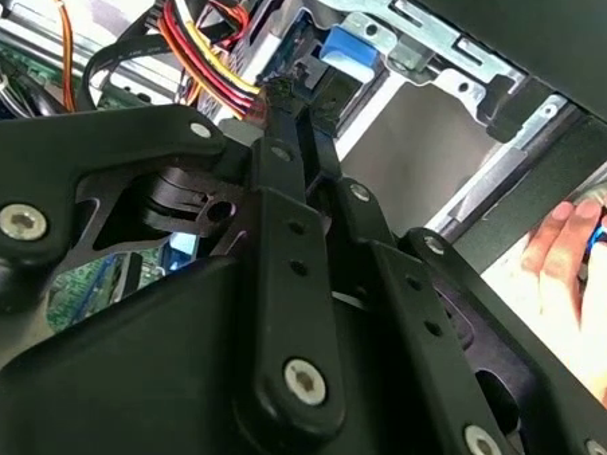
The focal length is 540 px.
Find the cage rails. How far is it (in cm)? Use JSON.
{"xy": [423, 28], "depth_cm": 14.3}
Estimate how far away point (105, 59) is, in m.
0.257
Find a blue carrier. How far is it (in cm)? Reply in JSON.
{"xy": [347, 55], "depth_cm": 15.5}
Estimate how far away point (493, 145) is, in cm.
19.5
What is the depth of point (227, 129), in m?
0.126
